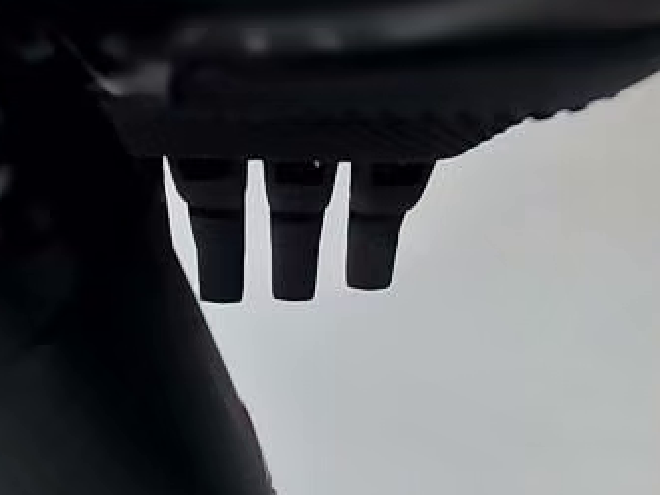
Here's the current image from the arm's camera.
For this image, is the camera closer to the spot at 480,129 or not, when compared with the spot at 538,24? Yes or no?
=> no
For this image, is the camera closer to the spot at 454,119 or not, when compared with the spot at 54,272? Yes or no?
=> no
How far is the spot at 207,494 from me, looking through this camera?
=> 8 centimetres
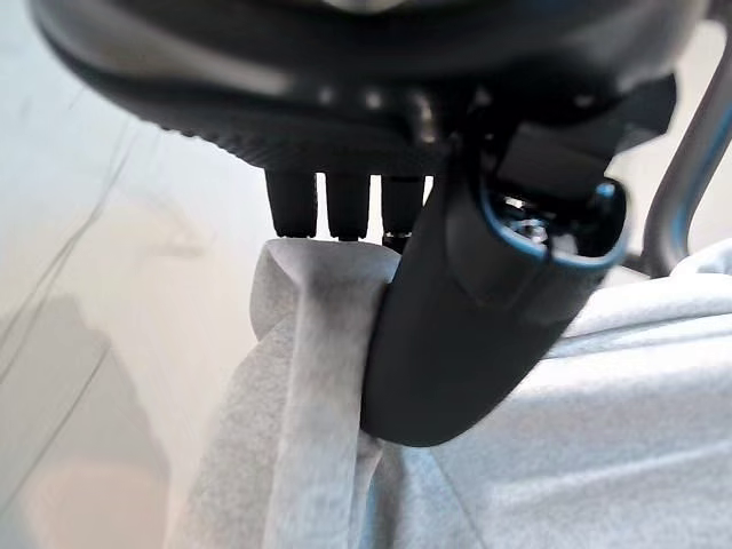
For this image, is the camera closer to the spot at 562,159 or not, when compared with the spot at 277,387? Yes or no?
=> yes
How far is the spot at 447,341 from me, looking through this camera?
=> 7 centimetres
